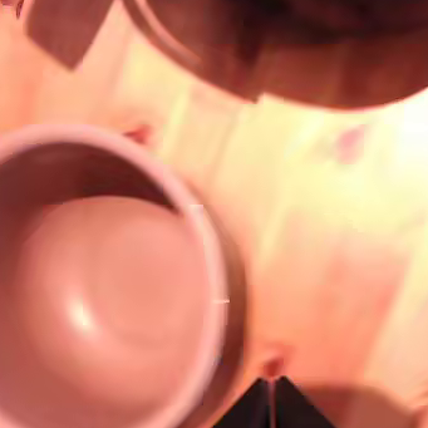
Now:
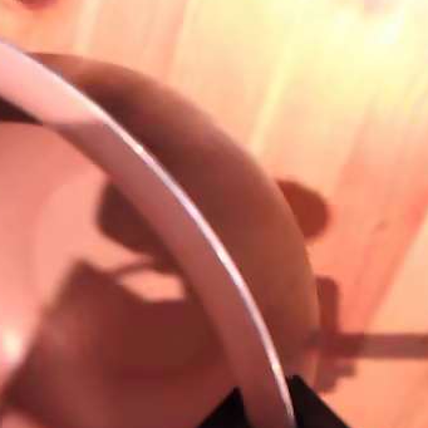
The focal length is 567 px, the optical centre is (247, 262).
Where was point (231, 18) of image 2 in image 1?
[252, 163]
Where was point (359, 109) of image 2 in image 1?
[337, 227]
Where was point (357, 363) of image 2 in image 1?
out of view
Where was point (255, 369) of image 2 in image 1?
moved
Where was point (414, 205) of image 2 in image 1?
[378, 301]
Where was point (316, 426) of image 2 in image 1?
on the gripper
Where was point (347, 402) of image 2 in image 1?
out of view
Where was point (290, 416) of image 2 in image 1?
on the gripper
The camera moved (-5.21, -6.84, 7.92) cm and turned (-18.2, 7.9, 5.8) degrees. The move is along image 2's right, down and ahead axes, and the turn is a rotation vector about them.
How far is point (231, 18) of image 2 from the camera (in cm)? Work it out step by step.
Match in image 1: (252, 163)
Lens distortion: small
Without the rotation = (252, 163) rotated by (18.2, -7.9, -5.8) degrees = (147, -39)
Shift in x = 147 - 231 = -84 px
Pixels from centre = 147 - 247 = -100 px
Depth = (focal length * move right - pixels from centre * move ahead) / shift = (567 * (-5.21) - (-100) * 7.92) / (-84) = (-2954.07 - (-792)) / (-84) = -2162.07 / (-84) = 25.7 cm
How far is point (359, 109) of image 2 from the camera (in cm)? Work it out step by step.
Match in image 1: (337, 227)
Lens distortion: small
Without the rotation = (337, 227) rotated by (18.2, -7.9, -5.8) degrees = (248, 32)
Shift in x = 248 - 359 = -111 px
Pixels from centre = 248 - 247 = 1 px
Depth = (focal length * move right - pixels from centre * move ahead) / shift = (567 * (-5.21) - 1 * 7.92) / (-111) = (-2954.07 - 7.92) / (-111) = -2961.99 / (-111) = 26.7 cm
